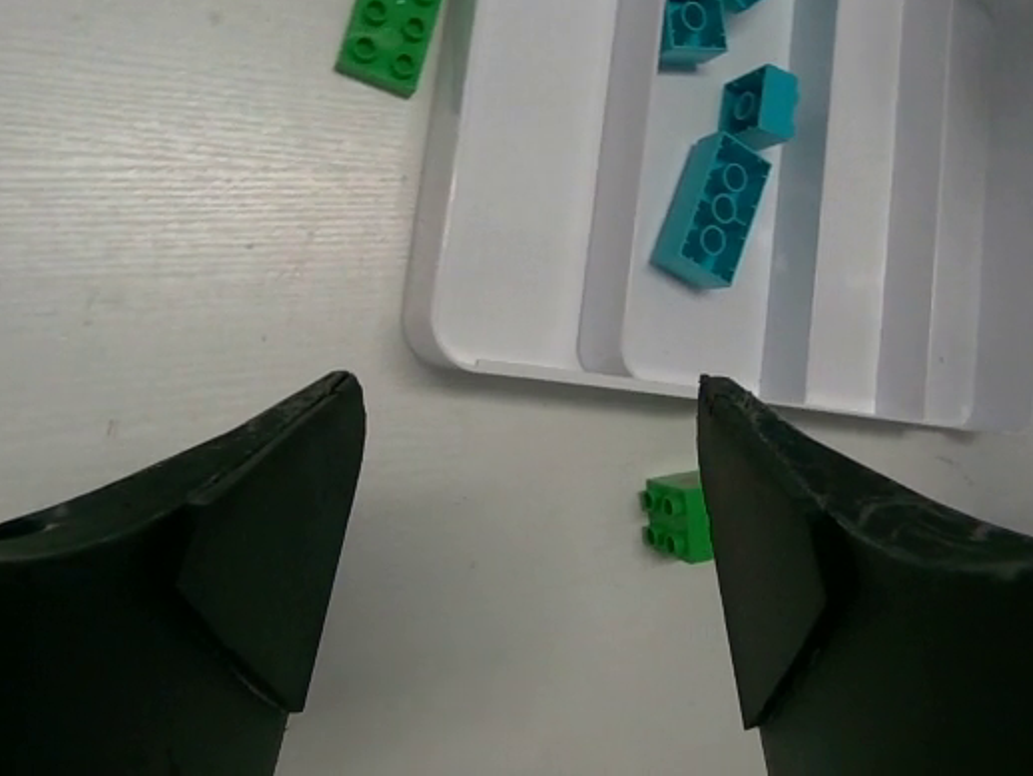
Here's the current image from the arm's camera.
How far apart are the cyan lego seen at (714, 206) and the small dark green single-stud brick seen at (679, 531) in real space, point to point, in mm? 143 millimeters
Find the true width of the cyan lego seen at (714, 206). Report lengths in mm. 37 millimeters
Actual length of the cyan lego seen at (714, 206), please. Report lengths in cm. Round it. 7 centimeters
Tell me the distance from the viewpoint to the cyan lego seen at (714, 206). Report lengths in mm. 349 millimeters
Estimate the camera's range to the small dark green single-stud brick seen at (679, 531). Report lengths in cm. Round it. 33 centimeters
